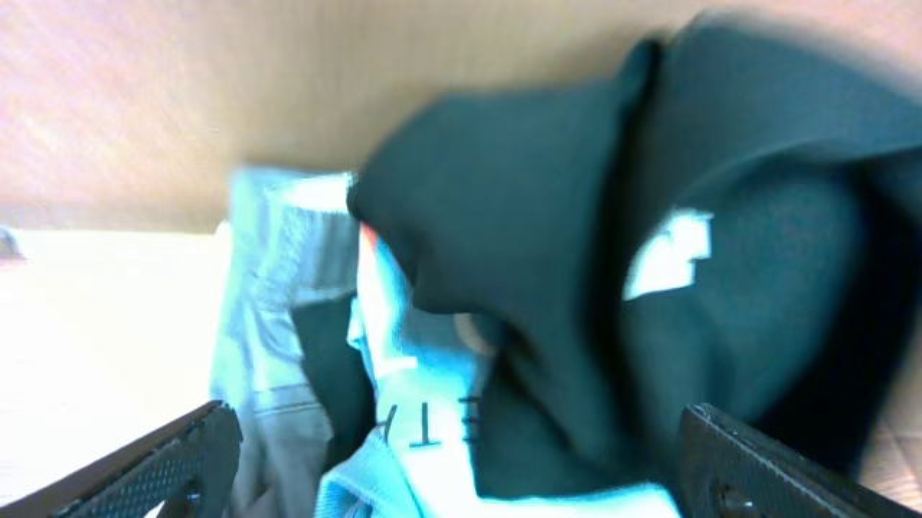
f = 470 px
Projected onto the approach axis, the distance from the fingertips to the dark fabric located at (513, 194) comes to 5.4 centimetres.
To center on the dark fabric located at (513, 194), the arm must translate right.
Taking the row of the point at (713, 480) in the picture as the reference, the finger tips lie above it.
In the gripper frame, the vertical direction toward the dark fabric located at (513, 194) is up.
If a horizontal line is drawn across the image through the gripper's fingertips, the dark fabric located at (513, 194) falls above it.
